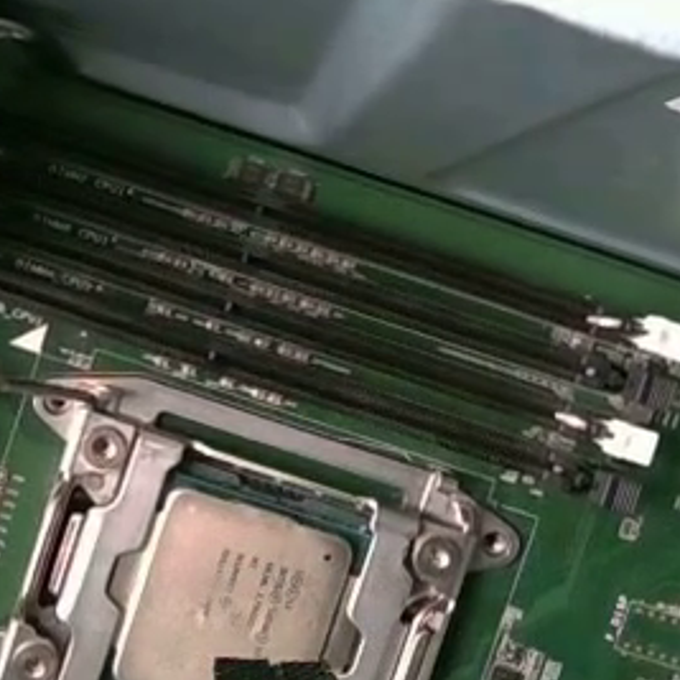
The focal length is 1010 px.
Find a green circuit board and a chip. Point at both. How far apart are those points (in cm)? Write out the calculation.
Green circuit board: at (645, 660), depth: about 20.5 cm
Chip: at (238, 579), depth: about 19.8 cm
Offset in the image plane: about 8.6 cm
Depth offset = 20.5 - 19.8 = 0.7 cm
Total distance = sqrt(offset in the image plane^2 + depth offset^2) = sqrt(8.6^2 + 0.7^2) = 8.6 cm
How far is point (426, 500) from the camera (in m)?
0.20
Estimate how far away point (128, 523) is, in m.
0.20
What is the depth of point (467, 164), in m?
0.17
